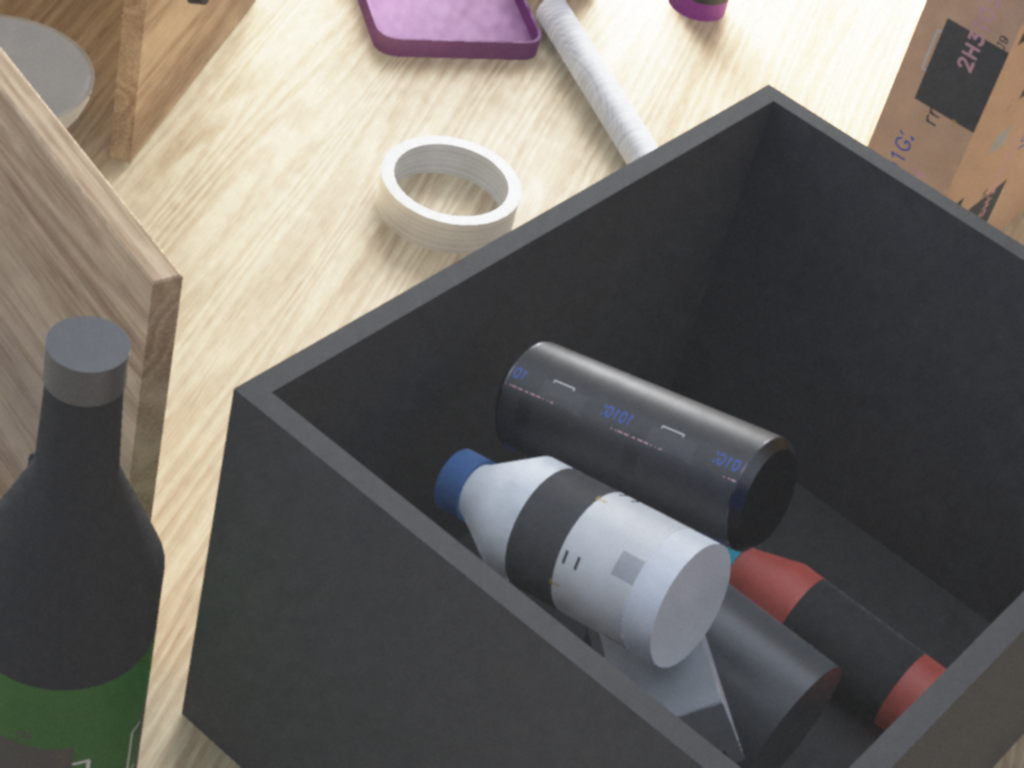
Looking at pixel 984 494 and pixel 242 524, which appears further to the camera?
pixel 984 494

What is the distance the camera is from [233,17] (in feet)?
4.61

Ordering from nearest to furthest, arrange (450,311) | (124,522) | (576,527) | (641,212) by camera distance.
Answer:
(124,522), (576,527), (450,311), (641,212)

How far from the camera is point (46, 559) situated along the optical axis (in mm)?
764

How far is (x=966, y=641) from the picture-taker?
113.0cm

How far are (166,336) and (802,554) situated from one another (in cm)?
45.3

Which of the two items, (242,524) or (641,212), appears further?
(641,212)

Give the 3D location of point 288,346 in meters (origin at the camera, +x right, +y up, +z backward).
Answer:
(-0.132, 0.022, -1.195)

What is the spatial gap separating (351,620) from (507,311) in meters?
0.20

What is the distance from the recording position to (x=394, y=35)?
4.774ft

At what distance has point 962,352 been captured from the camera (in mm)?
1079

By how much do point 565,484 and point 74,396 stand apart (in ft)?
0.78

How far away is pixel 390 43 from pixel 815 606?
57.0 cm

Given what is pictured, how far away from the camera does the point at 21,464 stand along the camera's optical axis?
1.00 metres

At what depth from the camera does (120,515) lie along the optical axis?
771mm

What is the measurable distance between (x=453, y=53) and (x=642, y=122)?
152 millimetres

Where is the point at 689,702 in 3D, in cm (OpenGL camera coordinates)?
(7.4, -13.4, -84.9)

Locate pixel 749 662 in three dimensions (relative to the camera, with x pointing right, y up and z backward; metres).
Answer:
(0.112, -0.131, -0.954)

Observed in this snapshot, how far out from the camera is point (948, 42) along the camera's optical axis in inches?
47.89

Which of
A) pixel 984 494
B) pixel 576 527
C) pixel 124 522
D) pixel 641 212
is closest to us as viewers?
pixel 124 522

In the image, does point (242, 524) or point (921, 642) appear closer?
point (242, 524)

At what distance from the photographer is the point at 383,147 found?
1.36 metres

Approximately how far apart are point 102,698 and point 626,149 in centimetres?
68.8
